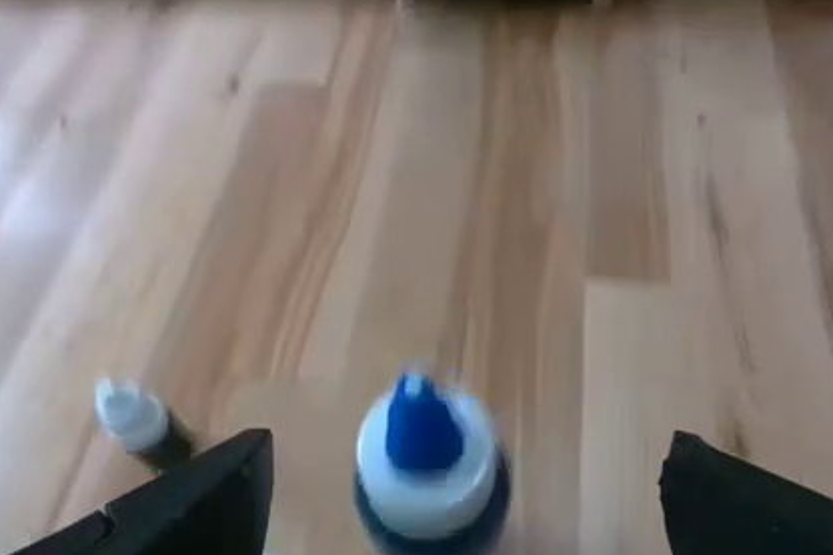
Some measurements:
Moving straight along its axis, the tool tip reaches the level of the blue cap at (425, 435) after 7 millimeters.
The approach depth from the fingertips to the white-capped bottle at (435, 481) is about 10 millimeters.
